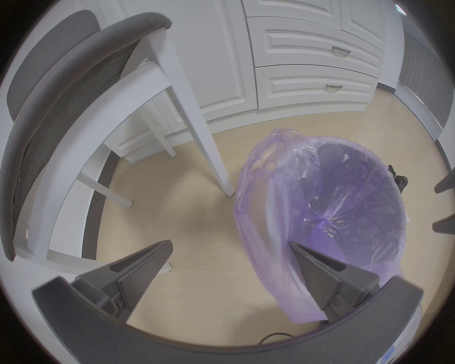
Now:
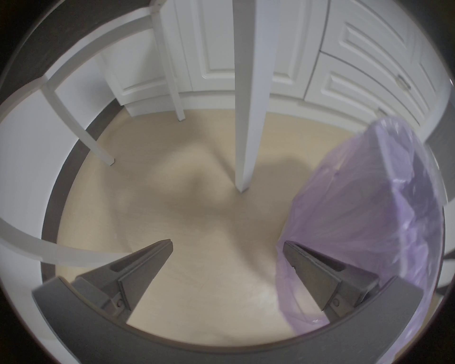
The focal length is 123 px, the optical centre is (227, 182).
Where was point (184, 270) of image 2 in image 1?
[208, 260]
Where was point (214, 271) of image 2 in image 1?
[227, 254]
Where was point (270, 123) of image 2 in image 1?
[240, 137]
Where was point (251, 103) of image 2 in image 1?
[208, 154]
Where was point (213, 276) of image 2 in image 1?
[228, 258]
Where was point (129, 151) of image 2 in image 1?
[141, 192]
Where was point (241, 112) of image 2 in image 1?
[206, 157]
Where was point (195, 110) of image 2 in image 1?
[181, 145]
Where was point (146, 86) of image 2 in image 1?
[137, 138]
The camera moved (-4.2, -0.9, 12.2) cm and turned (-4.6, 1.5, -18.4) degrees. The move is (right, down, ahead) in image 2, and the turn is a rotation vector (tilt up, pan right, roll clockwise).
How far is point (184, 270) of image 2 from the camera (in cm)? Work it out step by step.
Same point in image 1: (208, 260)
Lens distortion: too large to triangulate
Estimated depth ≈ 21.5 cm
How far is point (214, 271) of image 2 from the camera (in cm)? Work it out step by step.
Same point in image 1: (227, 254)
Lens distortion: too large to triangulate
Estimated depth ≈ 21.3 cm
